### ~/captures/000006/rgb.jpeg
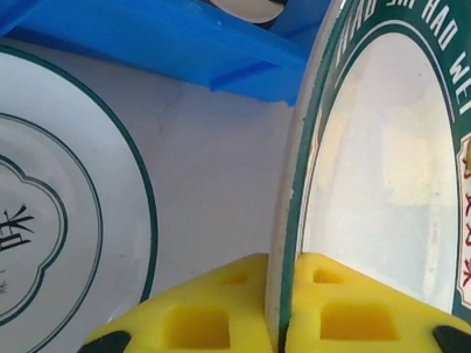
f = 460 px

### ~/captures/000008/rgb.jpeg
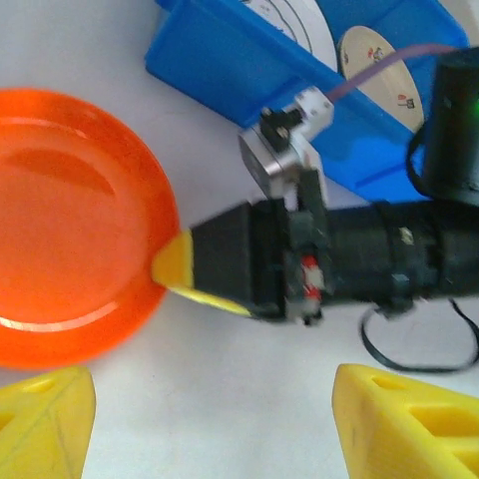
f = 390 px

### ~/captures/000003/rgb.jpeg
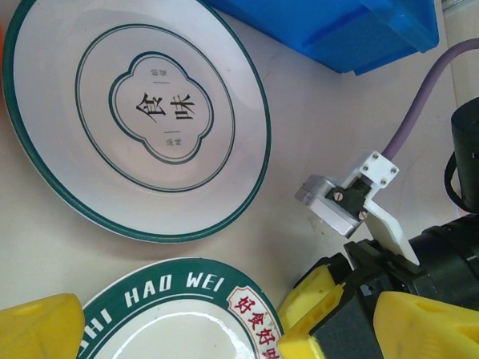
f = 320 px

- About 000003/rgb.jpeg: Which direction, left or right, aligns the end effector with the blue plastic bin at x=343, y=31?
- right
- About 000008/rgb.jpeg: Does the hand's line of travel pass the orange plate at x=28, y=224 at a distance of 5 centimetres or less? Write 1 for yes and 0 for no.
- 0
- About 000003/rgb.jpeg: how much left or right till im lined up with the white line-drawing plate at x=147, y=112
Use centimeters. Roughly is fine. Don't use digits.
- five centimetres to the left
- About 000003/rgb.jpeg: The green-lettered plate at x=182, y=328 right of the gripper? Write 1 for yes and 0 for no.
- 0
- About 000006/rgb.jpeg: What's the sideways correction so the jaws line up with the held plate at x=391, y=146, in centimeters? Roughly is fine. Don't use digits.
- four centimetres to the right
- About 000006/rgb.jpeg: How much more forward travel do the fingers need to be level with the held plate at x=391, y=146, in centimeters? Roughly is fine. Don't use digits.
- seven centimetres
